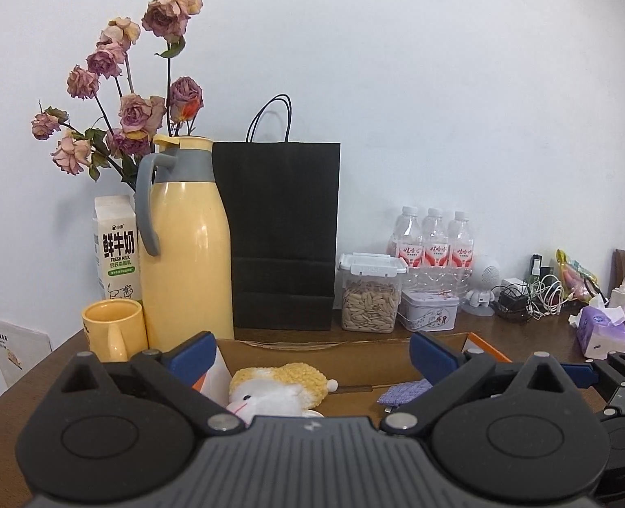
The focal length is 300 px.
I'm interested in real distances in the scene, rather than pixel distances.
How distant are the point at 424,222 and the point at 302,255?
286 millimetres

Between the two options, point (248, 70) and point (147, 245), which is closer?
point (147, 245)

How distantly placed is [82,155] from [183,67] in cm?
32.1

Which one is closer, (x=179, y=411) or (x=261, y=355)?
(x=179, y=411)

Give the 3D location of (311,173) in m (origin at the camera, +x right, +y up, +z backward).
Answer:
(-0.002, 0.132, -0.491)

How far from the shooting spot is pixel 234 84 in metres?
0.558

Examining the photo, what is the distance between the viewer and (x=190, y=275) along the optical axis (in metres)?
0.371

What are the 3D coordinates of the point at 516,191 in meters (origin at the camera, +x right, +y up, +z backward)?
(0.517, 0.160, -0.633)

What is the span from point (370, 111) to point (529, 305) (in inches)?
23.27

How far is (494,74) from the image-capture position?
22.66 inches

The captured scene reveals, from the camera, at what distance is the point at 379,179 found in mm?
612

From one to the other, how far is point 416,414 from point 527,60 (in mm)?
973

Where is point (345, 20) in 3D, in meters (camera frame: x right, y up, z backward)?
(0.074, 0.532, -0.539)

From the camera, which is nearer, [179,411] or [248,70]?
[179,411]

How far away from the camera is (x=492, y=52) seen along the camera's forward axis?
0.564m

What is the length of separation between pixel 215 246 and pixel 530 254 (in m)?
0.766

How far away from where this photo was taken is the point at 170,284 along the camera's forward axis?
36.3cm

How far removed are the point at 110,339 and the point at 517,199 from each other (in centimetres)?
87.2

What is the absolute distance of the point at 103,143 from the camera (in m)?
0.440

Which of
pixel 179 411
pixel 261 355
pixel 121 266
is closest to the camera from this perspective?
pixel 179 411

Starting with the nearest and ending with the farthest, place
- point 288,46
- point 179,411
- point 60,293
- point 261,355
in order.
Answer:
point 179,411, point 261,355, point 288,46, point 60,293

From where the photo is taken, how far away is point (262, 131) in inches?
22.68

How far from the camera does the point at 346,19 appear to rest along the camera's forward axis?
1.769ft
